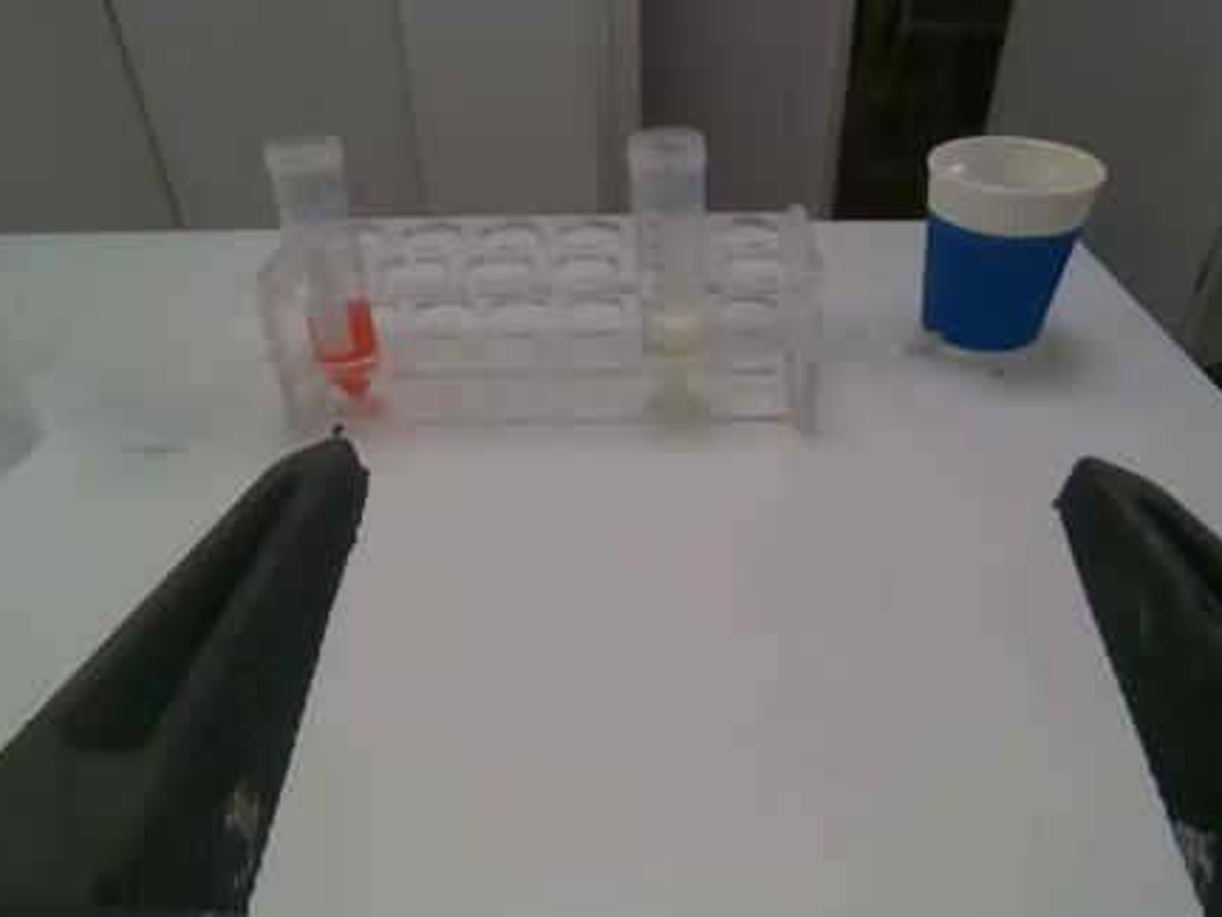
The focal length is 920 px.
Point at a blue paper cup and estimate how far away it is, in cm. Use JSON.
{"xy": [1002, 256], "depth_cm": 41.6}
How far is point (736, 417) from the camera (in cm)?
41.5
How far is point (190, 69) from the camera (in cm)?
128.1
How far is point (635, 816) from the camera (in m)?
0.26
